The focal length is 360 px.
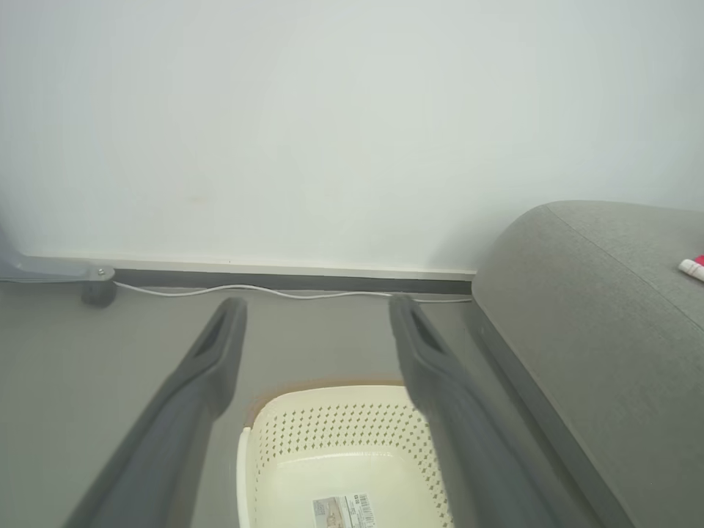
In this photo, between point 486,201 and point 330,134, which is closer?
point 330,134

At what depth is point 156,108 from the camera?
1.879 feet

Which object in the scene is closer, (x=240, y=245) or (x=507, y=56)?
(x=507, y=56)

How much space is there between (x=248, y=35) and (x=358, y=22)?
172 mm

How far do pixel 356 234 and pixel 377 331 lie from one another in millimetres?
224

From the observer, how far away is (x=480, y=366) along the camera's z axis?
777mm

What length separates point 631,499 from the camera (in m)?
0.438

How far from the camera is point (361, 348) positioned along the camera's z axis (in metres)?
0.749

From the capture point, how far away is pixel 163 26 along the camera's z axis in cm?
51.1

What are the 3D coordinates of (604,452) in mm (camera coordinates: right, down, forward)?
(343, 256, 481)

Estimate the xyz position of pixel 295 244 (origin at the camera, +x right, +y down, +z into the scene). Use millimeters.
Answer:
(-124, -43, 794)

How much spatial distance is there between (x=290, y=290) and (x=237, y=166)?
318 millimetres

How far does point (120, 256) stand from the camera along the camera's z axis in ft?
2.350

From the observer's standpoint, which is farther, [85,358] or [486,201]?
[486,201]

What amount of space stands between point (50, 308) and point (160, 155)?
1.287ft

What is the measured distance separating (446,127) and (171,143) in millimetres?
506

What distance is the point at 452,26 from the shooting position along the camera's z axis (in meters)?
0.598

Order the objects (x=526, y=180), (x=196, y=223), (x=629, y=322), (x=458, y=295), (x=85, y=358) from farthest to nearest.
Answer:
(x=458, y=295)
(x=526, y=180)
(x=196, y=223)
(x=85, y=358)
(x=629, y=322)

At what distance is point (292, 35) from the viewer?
1.831 feet

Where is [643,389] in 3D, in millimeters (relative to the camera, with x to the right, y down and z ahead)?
(361, 155, 445)

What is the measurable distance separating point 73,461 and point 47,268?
1.293 ft

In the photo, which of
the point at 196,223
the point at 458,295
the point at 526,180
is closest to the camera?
the point at 196,223

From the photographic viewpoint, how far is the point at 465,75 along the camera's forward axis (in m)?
0.651
